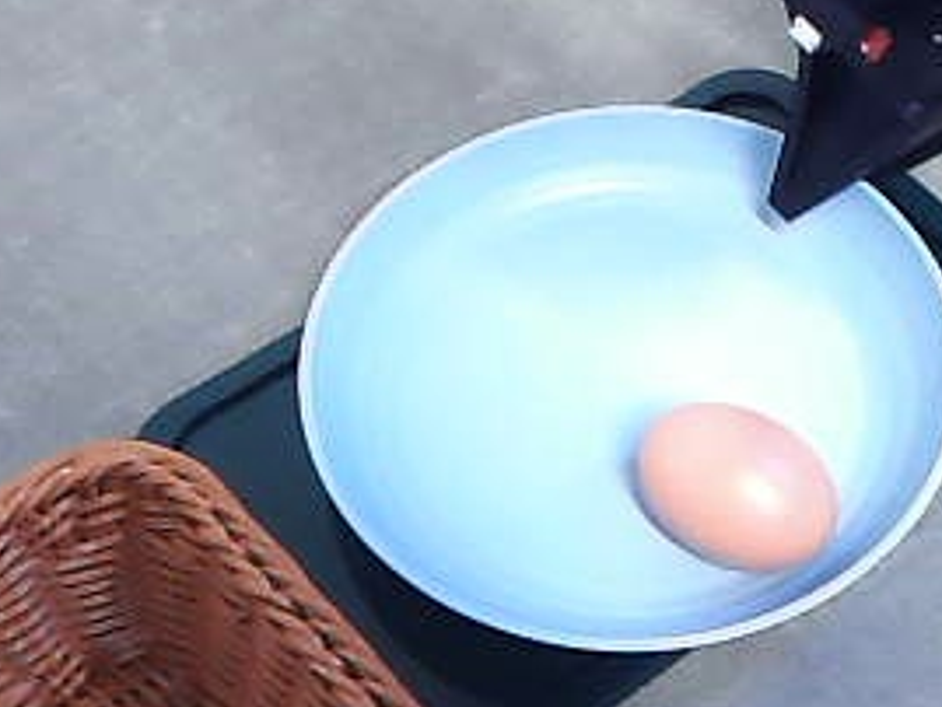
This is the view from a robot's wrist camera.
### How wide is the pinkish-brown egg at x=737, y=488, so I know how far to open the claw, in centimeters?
6.5

